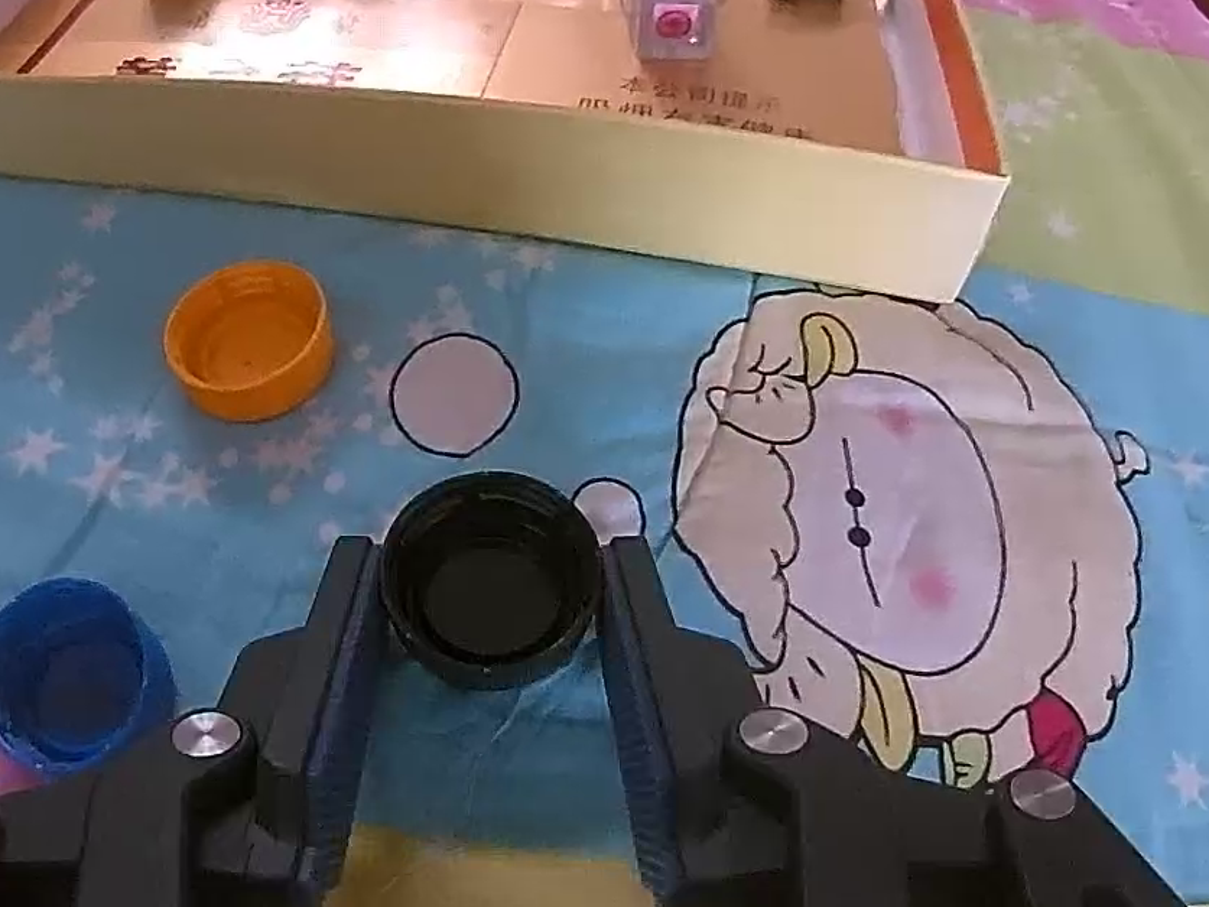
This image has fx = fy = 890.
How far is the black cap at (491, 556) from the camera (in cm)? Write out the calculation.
True span ≈ 3.1 cm
Edges: (491, 472), (491, 689)
Apparent span = 689 - 472 = 217 px
Depth = focal length × true span / apparent span = 890 × 3.1 / 217 = 12.7 cm
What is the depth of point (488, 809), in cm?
10.9
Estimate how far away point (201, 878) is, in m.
0.062
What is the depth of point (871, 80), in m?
0.212
